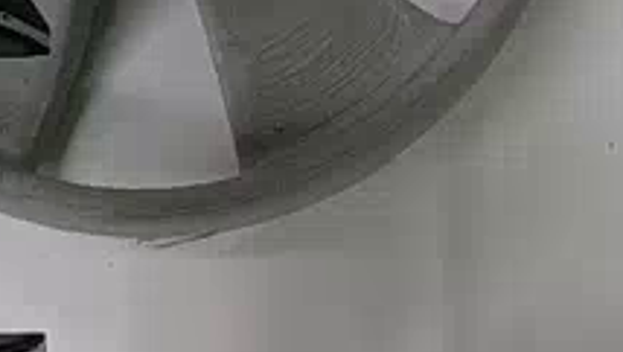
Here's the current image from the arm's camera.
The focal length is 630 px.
Input: Give the 3D distance separating pixel <275, 74> and pixel <18, 144>.
Output: 9.9 cm
Input: Camera-to-pixel <18, 144> range?
Output: 23.3 cm
Input: which is nearer, pixel <438, 109> or pixel <88, 59>
Output: pixel <438, 109>
Input: Guess how far pixel <327, 213> is from the lens.
Output: 24.4 cm
Input: Along the viewing direction, how far away is pixel <275, 74>?
Output: 22.8 cm
Input: More than 50 cm between the camera and pixel <598, 222>? Write 1 for yes and 0 for no.
Output: 0
Input: is pixel <318, 106> further away than 50 cm from cam
Write 1 for yes and 0 for no.
Output: 0
